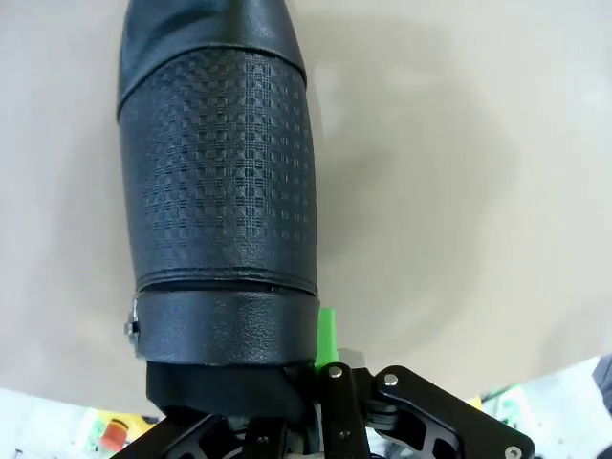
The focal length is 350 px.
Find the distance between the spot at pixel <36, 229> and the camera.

Close to 18.4 centimetres.

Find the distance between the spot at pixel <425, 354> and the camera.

Close to 22.8 centimetres.

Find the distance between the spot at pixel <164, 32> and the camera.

Close to 9.5 centimetres.

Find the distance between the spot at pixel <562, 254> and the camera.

Close to 19.2 centimetres.

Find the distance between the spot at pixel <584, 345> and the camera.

Close to 23.6 centimetres.

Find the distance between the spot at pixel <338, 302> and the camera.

Close to 20.6 centimetres.

